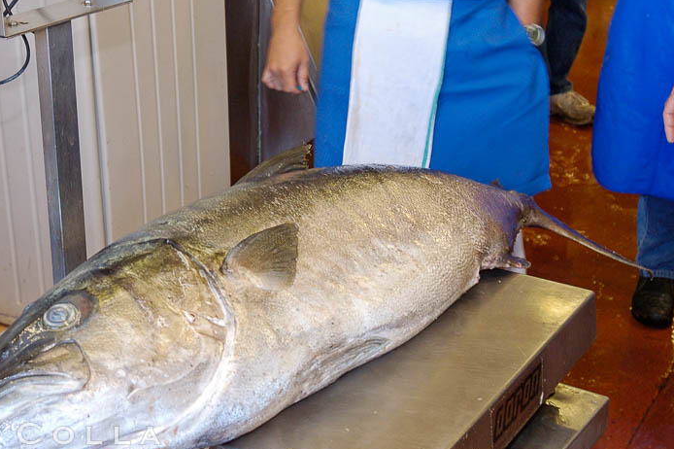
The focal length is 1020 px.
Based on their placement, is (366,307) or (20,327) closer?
(20,327)

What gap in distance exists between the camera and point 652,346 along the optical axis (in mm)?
3214

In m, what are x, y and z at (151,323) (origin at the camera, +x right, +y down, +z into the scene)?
(-0.21, 0.11, 1.17)

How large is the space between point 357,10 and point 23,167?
3.71 ft

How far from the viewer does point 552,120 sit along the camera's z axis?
193 inches

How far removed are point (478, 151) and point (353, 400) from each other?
3.30ft

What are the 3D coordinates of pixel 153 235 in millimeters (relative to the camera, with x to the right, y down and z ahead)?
(-236, 15, 1304)

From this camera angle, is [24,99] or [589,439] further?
[24,99]

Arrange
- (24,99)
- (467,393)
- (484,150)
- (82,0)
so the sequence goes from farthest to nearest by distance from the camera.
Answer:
(24,99) > (484,150) > (82,0) > (467,393)

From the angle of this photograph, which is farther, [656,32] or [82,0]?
[656,32]

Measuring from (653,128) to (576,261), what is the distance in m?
0.87

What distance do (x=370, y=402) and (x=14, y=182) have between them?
1768 mm

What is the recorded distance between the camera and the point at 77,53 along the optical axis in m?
2.59

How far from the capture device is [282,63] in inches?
86.8

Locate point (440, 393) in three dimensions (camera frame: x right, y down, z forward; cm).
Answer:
(14, 23, 139)

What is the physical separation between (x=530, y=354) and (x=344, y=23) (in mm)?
1003

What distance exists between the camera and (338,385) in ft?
4.58

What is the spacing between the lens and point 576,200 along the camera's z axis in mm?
4127

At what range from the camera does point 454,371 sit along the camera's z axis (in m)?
1.44

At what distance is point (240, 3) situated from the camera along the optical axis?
11.0 feet

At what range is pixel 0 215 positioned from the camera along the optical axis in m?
2.89

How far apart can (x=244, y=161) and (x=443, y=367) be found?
2.23m

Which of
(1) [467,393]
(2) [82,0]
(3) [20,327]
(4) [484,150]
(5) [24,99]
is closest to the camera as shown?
(3) [20,327]
